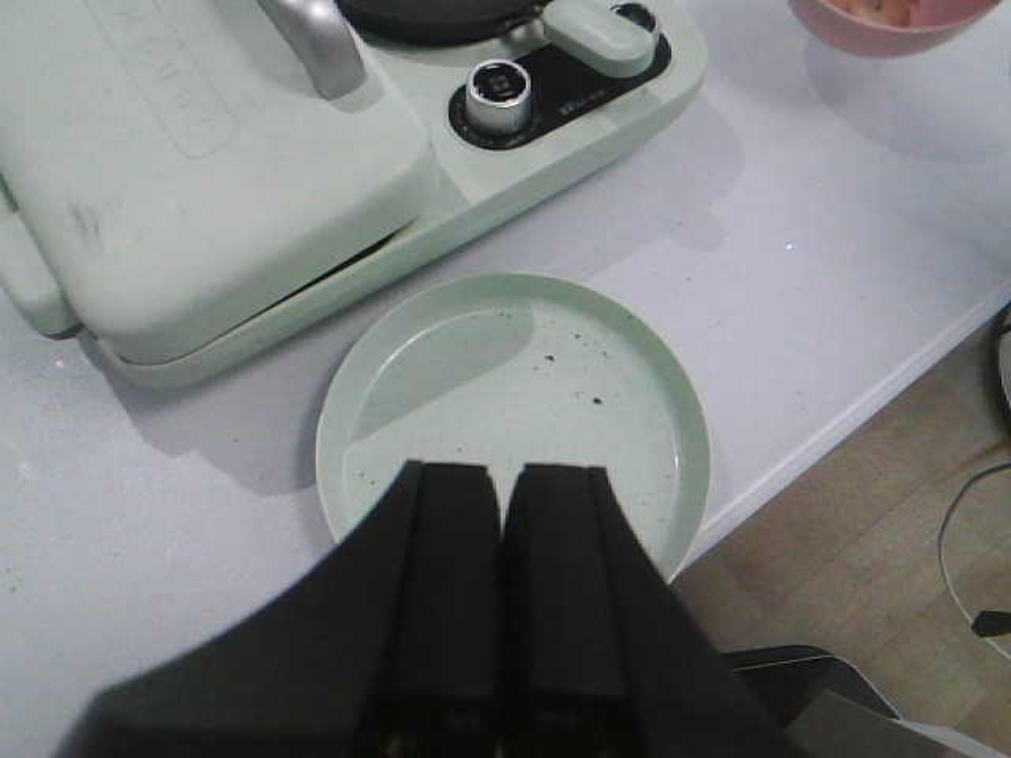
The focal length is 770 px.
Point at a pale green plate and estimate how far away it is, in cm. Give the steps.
Location: (522, 397)
Endpoints: (326, 396), (708, 439)
Size in pixels = sqrt((708 - 326)^2 + (439 - 396)^2) = 384 px
True size ≈ 18.4 cm
Distance = focal length * true size / size in pixels = 770 * 18.4 / 384 = 36.9 cm
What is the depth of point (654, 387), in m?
0.394
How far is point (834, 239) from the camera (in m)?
0.449
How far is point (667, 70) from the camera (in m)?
0.420
